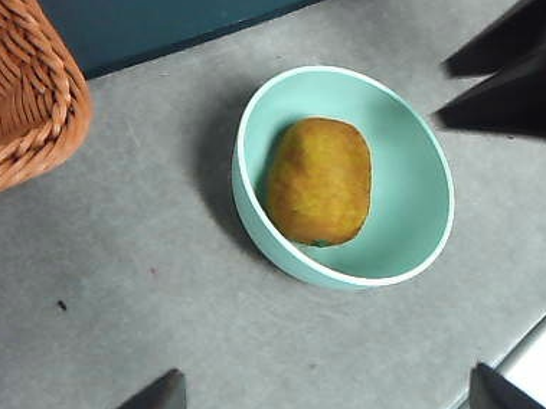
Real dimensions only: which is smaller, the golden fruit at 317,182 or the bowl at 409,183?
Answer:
the golden fruit
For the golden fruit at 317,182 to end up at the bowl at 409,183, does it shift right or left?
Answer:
right
